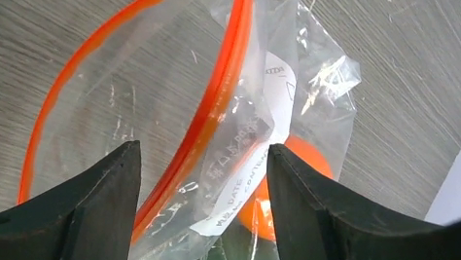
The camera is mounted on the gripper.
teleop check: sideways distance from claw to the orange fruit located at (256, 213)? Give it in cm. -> right: 3.8 cm
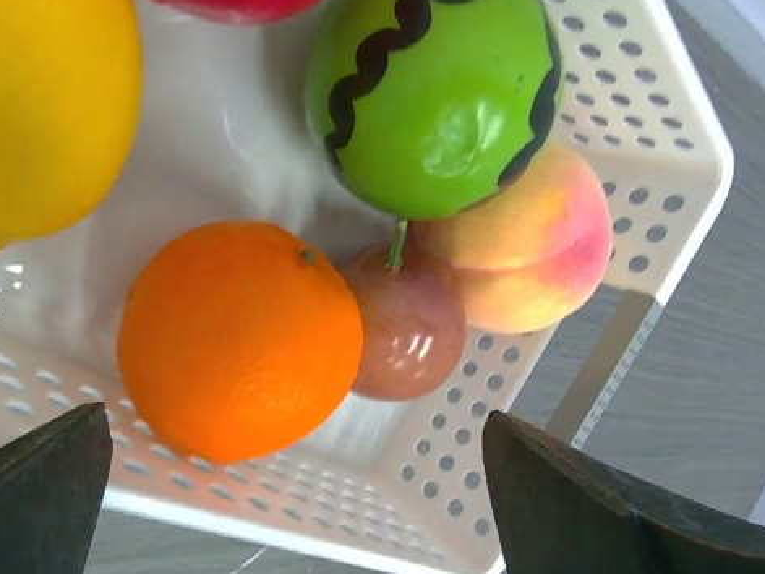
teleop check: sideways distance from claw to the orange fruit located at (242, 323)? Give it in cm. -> left: 1.5 cm
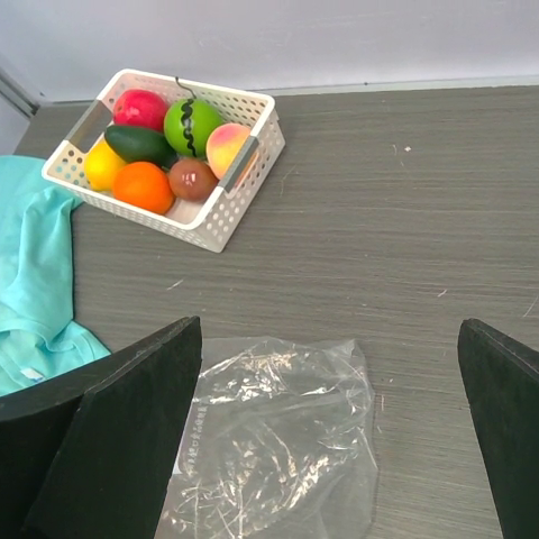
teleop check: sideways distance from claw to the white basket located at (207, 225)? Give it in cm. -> left: 15.0 cm
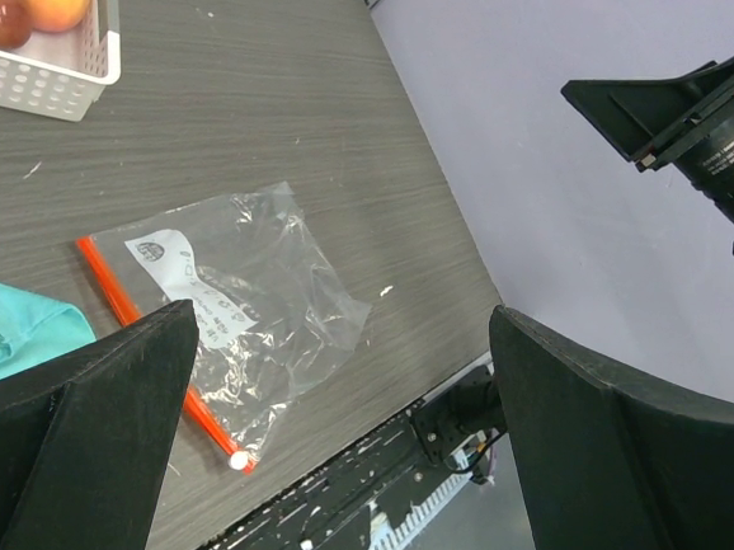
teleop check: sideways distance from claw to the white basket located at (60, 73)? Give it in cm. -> left: 24.8 cm
